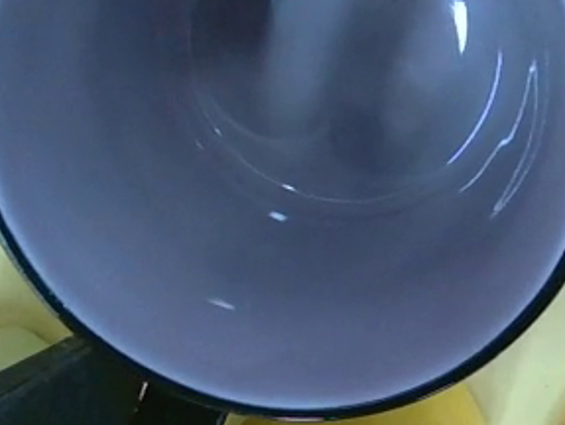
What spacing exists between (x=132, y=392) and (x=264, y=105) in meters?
0.070

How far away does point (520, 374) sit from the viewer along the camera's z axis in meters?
0.206

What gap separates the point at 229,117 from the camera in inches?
6.96

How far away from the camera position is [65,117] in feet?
0.410

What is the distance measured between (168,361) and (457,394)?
0.338ft

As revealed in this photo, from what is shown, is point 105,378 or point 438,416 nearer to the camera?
point 105,378

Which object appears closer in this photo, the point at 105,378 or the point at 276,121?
the point at 105,378

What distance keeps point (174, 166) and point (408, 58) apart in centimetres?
5.8

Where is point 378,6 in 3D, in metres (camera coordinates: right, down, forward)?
(0.021, -0.045, 0.168)

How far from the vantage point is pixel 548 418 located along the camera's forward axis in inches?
8.23

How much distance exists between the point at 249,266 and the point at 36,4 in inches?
2.29

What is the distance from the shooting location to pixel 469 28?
164 mm

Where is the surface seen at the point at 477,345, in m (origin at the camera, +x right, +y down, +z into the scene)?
(0.026, 0.018, 0.100)

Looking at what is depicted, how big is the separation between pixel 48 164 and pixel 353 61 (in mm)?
79

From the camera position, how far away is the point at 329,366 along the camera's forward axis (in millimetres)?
115

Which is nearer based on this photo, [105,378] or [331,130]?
[105,378]

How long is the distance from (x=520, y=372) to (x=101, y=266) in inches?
5.14

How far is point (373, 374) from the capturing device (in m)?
0.110

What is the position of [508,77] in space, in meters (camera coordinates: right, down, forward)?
(0.048, -0.029, 0.158)

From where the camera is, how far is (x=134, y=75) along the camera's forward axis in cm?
14.6

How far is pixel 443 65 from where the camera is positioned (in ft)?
0.557
